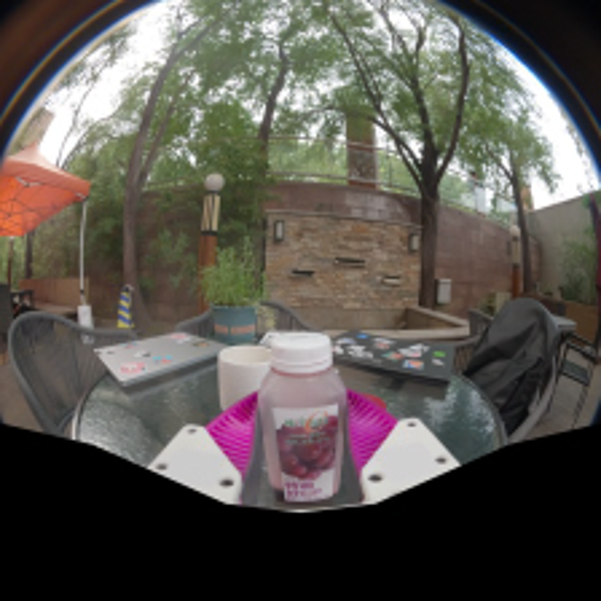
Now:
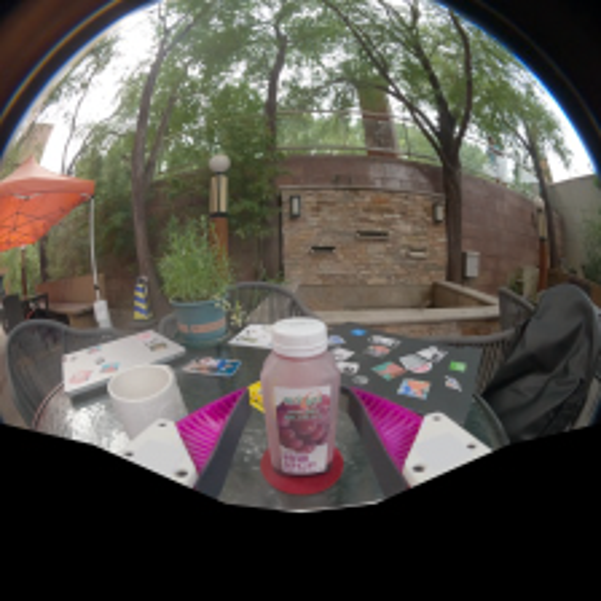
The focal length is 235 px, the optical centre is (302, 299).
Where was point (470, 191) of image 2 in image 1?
[446, 222]
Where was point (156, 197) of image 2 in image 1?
[148, 208]
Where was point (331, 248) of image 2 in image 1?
[310, 272]
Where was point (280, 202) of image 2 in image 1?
[265, 226]
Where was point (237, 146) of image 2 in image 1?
[232, 167]
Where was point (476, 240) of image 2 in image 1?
[449, 268]
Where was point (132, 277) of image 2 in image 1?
[115, 286]
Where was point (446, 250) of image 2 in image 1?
[420, 278]
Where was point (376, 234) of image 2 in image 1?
[354, 261]
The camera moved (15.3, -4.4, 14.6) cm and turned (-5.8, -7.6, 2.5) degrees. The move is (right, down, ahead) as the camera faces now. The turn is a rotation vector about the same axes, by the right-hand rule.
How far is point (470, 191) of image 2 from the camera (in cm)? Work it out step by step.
Match in image 1: (446, 222)
Lens distortion: too large to triangulate
Depth ≈ 302.2 cm
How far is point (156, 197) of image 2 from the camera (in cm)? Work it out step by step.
Match in image 1: (148, 208)
Lens distortion: too large to triangulate
Depth ≈ 267.2 cm
